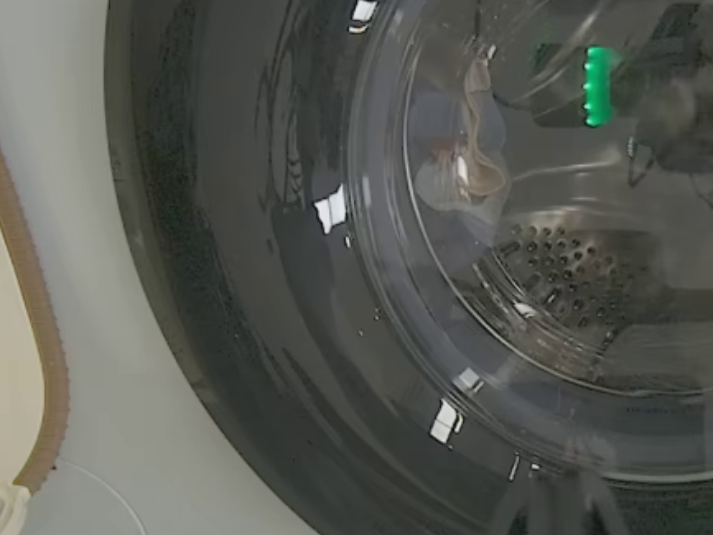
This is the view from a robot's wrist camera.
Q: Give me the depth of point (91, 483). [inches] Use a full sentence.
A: Relative to the camera, point (91, 483) sits at a depth of 20.2in.
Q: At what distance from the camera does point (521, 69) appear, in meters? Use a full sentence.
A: The estimated depth of point (521, 69) from the camera is 0.360m.
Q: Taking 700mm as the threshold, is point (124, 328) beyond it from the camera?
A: No.
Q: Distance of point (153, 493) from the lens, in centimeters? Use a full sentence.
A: Seen from the camera, point (153, 493) lies at a depth of 50.0cm.
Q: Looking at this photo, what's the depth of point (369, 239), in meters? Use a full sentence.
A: The depth of point (369, 239) is 0.398m.
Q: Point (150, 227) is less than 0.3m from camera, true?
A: No.
